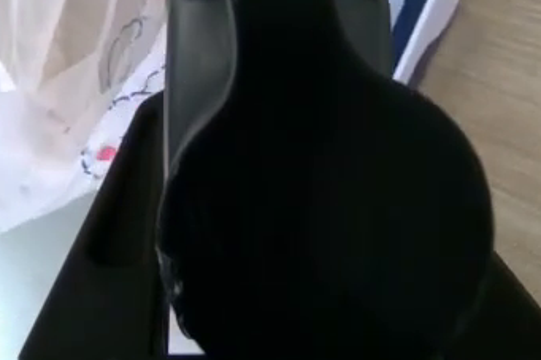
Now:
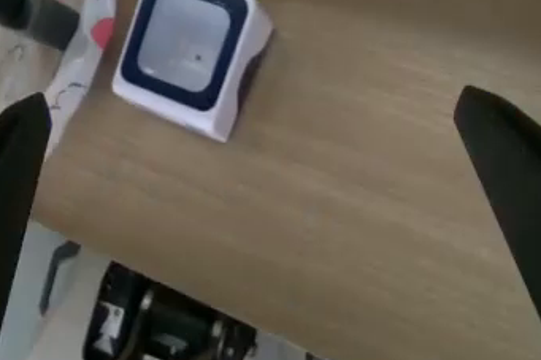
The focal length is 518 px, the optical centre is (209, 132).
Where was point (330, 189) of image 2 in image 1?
[528, 226]
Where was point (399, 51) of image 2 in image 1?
out of view
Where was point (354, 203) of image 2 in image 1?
out of view
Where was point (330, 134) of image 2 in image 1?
[534, 150]
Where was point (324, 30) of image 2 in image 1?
[535, 6]
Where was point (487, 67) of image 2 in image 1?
out of view
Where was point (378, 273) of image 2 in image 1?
out of view
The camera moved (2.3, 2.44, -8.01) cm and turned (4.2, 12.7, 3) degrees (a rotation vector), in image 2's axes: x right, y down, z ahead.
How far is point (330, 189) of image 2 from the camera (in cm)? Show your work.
Match in image 1: (528, 226)
Lens distortion: small
With the camera's turn undone = (528, 226) rotated by (-4.2, -12.7, -3) degrees = (395, 242)
Shift in x = 395 - 330 = 65 px
Pixels from centre = 395 - 209 = 186 px
Depth = (focal length × move right - pixels from centre × move ahead) / shift = (518 × 2.3 - 186 × (-8.01)) / 65 = (1191.4 - (-1489.86)) / 65 = 2681.26 / 65 = 41.3 cm
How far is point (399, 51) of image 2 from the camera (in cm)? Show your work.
Match in image 1: out of view, so can't triangulate
Depth by eye ≈ 40.3 cm
